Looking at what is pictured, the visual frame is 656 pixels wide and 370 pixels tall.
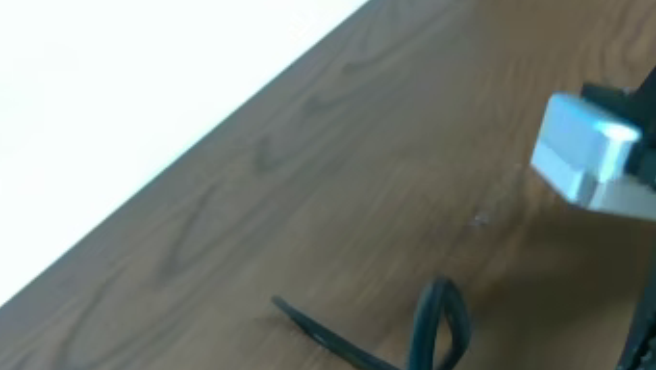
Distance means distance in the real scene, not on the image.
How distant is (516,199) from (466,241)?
0.199ft

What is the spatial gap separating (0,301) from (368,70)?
1.340ft

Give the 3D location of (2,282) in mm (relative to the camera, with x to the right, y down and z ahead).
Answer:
(-257, 79, 536)

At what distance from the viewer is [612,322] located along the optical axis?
0.392 m

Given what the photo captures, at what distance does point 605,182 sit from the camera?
0.151 meters

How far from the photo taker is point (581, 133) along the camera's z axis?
161mm

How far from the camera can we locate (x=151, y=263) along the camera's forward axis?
541 mm

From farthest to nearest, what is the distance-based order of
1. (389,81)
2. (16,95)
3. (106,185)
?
(389,81) > (106,185) > (16,95)

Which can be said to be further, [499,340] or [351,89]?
[351,89]

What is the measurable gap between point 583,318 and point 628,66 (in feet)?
1.034

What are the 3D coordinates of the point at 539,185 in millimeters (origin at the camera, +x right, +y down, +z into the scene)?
(176, 0, 503)

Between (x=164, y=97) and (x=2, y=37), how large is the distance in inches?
5.76

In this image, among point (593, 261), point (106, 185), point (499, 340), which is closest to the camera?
point (499, 340)

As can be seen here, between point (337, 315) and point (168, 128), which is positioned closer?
point (337, 315)

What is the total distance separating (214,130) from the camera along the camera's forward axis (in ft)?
2.190

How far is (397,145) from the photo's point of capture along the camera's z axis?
58.5 cm

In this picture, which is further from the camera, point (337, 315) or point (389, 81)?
point (389, 81)

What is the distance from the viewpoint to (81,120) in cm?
55.6

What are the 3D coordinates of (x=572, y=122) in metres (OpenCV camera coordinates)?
(0.068, -0.018, 0.168)

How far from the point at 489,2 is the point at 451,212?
0.357 meters

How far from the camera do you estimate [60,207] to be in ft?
1.836

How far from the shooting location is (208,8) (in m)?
0.627

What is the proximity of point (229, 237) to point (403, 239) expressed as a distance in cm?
14.9
